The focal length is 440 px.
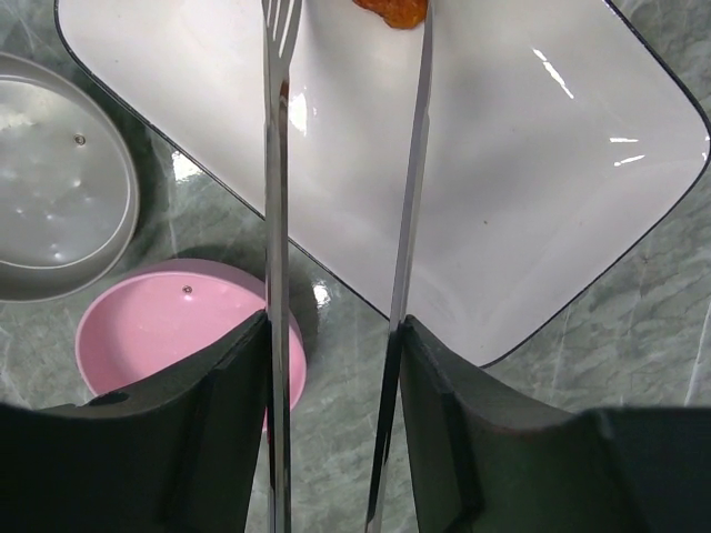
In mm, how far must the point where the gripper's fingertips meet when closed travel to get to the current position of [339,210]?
72

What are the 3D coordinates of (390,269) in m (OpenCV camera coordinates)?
(0.018, 0.000, 0.210)

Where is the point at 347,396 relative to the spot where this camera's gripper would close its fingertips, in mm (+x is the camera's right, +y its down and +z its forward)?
(2, 58, 108)

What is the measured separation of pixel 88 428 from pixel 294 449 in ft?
0.801

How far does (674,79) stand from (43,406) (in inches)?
14.97

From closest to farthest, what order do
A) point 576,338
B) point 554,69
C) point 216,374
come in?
point 216,374 → point 554,69 → point 576,338

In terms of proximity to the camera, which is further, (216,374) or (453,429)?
(216,374)

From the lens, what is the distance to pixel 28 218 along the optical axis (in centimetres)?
21.7

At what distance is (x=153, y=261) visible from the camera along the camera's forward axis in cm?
23.4

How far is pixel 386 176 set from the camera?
206mm

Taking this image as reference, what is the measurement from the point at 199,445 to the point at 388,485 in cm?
23.3

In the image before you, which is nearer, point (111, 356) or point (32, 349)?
point (111, 356)

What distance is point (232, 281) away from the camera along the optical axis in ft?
0.643

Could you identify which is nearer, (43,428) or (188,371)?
(43,428)

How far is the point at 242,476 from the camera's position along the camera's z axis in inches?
4.24

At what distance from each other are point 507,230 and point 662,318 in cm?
10.8

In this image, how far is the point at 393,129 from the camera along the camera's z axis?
0.655 feet

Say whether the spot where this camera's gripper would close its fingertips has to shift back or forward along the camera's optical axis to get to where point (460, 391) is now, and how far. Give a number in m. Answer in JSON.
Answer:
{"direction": "back", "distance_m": 0.067}

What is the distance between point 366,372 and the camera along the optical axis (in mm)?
252

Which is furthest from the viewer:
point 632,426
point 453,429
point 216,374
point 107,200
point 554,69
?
point 107,200

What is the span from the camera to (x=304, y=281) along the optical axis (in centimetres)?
23.5

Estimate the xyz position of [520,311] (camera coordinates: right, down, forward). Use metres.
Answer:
(0.081, 0.021, 0.212)

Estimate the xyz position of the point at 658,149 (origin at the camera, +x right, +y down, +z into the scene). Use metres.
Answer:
(0.133, -0.052, 0.188)

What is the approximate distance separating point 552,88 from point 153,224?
204mm

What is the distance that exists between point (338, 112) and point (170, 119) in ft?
0.238

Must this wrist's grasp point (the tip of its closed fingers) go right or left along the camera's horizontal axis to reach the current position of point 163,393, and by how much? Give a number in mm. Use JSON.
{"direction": "left", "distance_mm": 28}

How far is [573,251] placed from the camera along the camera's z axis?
20.4cm
